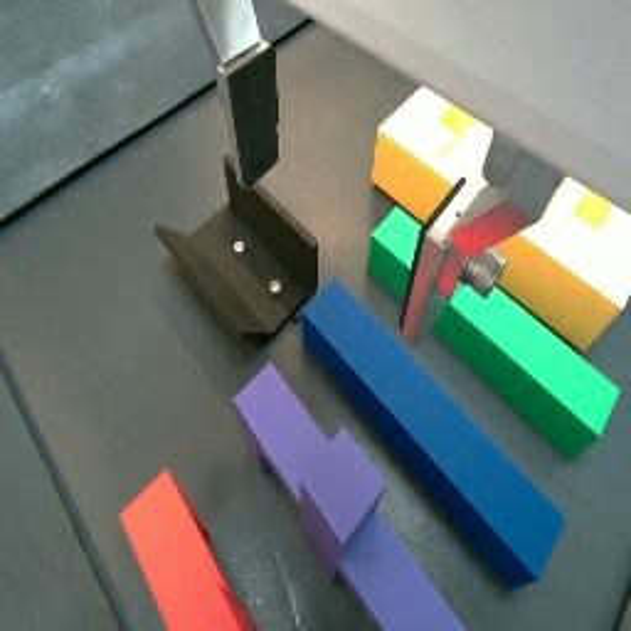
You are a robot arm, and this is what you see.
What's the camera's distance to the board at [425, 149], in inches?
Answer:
I'd say 14.0 in.
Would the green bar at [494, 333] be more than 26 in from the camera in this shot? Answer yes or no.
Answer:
no
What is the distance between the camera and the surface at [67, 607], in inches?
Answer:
Estimated at 9.0 in.
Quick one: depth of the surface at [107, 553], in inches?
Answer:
Roughly 10.2 in from the viewpoint.
